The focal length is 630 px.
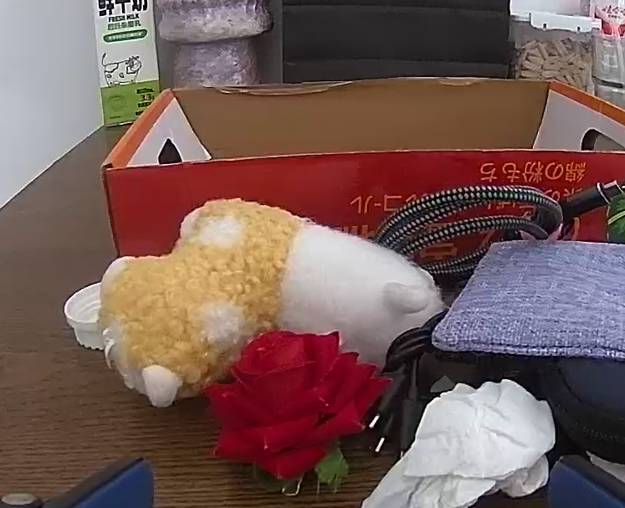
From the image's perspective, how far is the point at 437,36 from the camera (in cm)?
67.2

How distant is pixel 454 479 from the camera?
0.160 m

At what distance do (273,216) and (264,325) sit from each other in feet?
0.161

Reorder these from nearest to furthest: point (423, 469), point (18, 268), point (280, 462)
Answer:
point (423, 469) → point (280, 462) → point (18, 268)

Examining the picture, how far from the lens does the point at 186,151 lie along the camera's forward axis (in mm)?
461

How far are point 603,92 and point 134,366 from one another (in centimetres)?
63.5

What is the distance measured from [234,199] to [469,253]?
0.115 m

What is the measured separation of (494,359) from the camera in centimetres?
20.5

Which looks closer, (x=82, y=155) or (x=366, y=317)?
(x=366, y=317)

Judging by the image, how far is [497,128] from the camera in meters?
0.533

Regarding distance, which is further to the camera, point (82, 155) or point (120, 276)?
point (82, 155)

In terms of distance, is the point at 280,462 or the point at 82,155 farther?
the point at 82,155

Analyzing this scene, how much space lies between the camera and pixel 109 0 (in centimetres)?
67.2

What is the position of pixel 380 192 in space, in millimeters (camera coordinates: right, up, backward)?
(33, 31, -306)

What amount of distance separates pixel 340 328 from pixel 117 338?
0.083 m

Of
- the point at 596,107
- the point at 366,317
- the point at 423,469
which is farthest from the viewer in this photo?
the point at 596,107

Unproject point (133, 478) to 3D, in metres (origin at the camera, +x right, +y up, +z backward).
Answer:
(-0.039, -0.047, -0.123)

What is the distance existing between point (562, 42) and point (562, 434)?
620 millimetres

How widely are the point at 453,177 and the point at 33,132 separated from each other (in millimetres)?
733

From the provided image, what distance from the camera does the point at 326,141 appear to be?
0.530 metres

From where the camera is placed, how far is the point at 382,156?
0.974ft

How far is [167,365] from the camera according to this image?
0.216 meters

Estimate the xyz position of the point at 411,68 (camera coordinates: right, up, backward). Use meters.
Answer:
(0.110, 0.213, -0.688)
